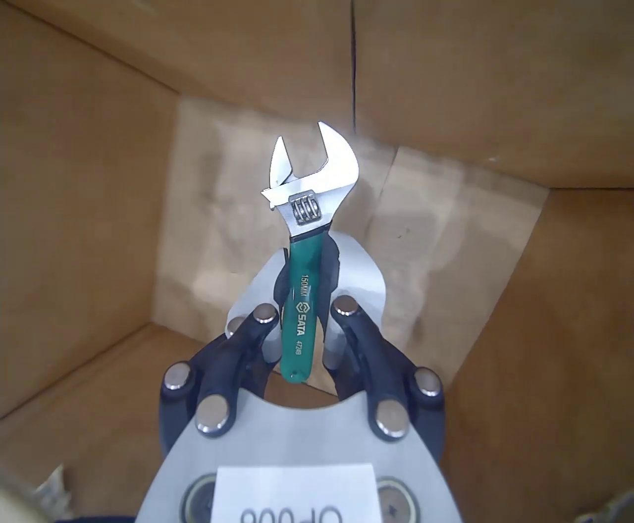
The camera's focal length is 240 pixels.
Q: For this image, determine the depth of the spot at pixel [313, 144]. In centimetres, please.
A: 17.9 cm
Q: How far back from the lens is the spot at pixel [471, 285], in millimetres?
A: 176 mm
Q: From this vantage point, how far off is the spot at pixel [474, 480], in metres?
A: 0.133 m
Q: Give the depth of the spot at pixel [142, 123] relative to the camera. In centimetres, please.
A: 16.4 cm
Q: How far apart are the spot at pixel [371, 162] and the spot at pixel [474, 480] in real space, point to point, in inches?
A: 8.7 in
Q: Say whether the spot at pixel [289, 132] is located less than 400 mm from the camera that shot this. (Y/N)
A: Y
